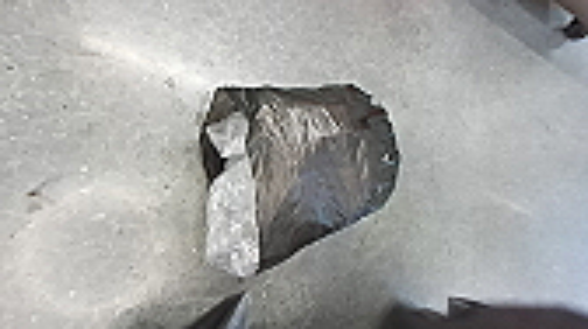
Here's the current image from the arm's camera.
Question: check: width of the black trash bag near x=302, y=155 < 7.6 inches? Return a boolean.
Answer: false

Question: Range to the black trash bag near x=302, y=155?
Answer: Estimated at 18.1 inches.

